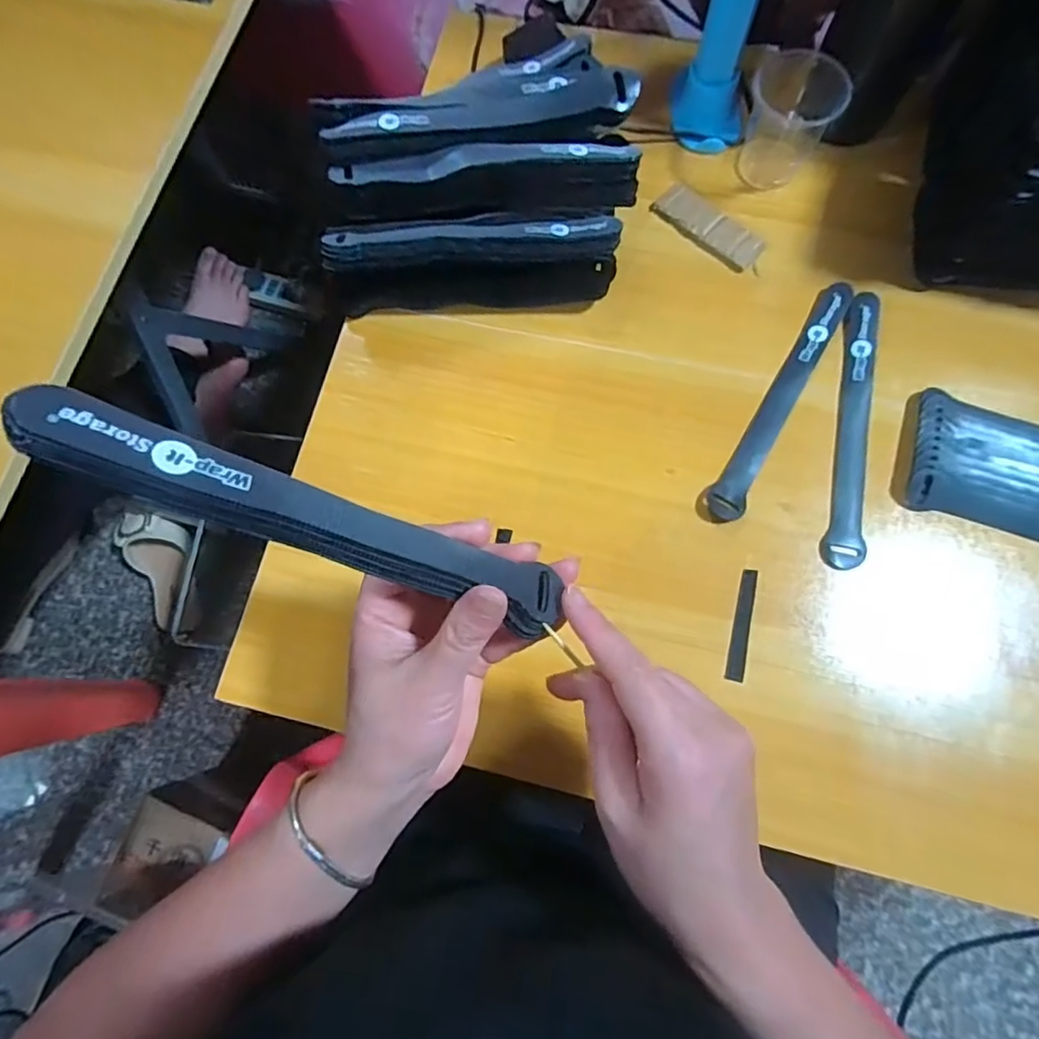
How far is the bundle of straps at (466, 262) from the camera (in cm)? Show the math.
Opposite edges: (321, 266), (614, 260)
Real size: about 20.8 cm
Size in the image = sqrt((614 - 321)^2 + (266 - 260)^2) = 293 px
Focal length: about 570 px
Depth = focal length * real size / size in the image = 570 * 20.8 / 293 = 40.5 cm
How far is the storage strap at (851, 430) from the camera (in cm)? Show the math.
Opposite edges: (858, 292), (841, 570)
Real size: about 19.1 cm
Size in the image = sqrt((858 - 841)^2 + (570 - 292)^2) = 279 px
Depth = focal length * real size / size in the image = 570 * 19.1 / 279 = 39.0 cm
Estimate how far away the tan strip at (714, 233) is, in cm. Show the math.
Opposite edges: (659, 196), (757, 265)
Real size: about 9.2 cm
Size in the image = sqrt((757 - 659)^2 + (265 - 196)^2) = 120 px
Depth = focal length * real size / size in the image = 570 * 9.2 / 120 = 43.7 cm
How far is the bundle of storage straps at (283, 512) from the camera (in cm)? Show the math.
Opposite edges: (3, 407), (563, 617)
Real size: about 22.4 cm
Size in the image = sqrt((563 - 3)^2 + (617 - 407)^2) = 598 px
Depth = focal length * real size / size in the image = 570 * 22.4 / 598 = 21.4 cm
